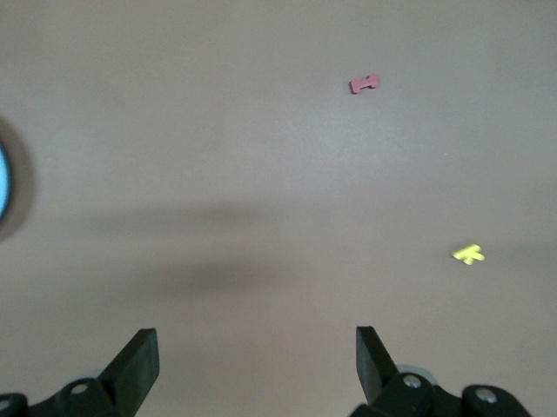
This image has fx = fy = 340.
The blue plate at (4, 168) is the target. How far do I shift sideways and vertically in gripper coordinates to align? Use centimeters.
Move the gripper 34 cm to the left and 8 cm up.
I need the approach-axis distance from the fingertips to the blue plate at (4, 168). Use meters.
0.27 m forward.
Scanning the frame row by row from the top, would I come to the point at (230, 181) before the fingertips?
Yes.
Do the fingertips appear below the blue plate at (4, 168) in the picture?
Yes.
